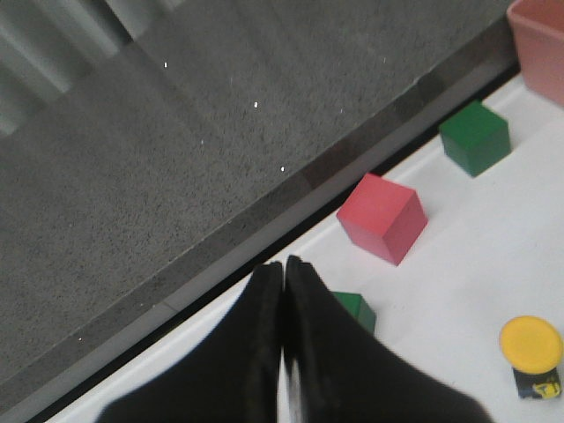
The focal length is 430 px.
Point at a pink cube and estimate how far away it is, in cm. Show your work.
Position in the image: (382, 218)
Opposite edges: (350, 194), (416, 237)
Size in pixels = sqrt((416 - 350)^2 + (237 - 194)^2) = 79 px
Physical size: about 8.1 cm
Depth = focal length * physical size / size in pixels = 430 * 8.1 / 79 = 44.1 cm
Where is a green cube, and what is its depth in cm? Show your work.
Position in the image: (474, 136)
Opposite edges: (450, 156), (502, 119)
Size in pixels = sqrt((502 - 450)^2 + (156 - 119)^2) = 64 px
Physical size: about 6.5 cm
Depth = focal length * physical size / size in pixels = 430 * 6.5 / 64 = 43.7 cm
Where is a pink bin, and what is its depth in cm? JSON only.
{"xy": [535, 19], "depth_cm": 45.0}
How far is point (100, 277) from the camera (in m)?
0.507
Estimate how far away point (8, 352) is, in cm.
49.8
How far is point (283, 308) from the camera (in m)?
0.107
